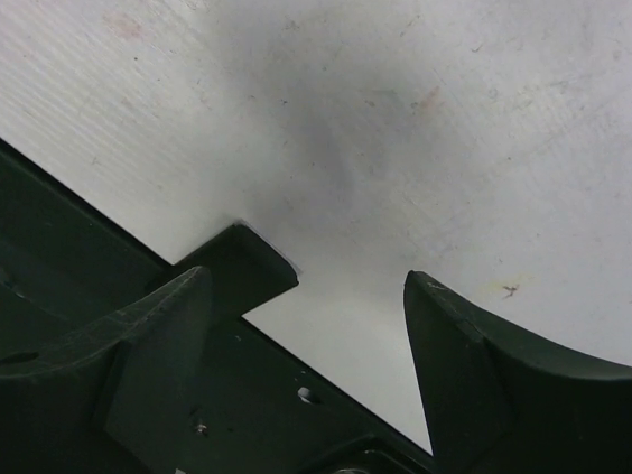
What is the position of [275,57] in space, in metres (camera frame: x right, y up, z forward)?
(-0.014, 0.059, 0.143)

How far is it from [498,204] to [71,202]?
0.567ft

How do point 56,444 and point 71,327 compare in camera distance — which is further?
point 71,327

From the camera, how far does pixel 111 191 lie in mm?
174

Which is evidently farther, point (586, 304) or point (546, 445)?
point (586, 304)

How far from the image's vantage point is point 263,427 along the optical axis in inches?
10.72

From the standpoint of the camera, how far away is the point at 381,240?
0.19 metres

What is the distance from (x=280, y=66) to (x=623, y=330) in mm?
208

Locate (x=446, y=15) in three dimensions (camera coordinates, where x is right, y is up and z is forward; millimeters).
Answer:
(41, 70, 135)

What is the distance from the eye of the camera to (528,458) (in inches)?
2.70

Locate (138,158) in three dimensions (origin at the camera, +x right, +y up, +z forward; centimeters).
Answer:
(-6.7, 3.0, 16.5)

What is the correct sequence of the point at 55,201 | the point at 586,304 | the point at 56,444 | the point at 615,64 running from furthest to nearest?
the point at 586,304 > the point at 55,201 > the point at 615,64 > the point at 56,444

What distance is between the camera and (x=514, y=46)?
0.461 feet

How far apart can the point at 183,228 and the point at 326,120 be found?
0.08 metres

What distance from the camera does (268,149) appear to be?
0.535ft

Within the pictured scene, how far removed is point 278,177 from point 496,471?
0.397ft

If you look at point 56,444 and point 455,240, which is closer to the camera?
point 56,444

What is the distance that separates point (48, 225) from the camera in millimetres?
184

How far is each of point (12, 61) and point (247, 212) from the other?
0.313ft

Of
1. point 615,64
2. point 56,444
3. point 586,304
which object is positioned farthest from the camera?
point 586,304

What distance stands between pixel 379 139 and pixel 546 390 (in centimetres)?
11.5

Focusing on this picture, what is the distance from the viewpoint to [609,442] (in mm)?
53

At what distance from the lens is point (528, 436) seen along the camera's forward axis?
6.6 cm
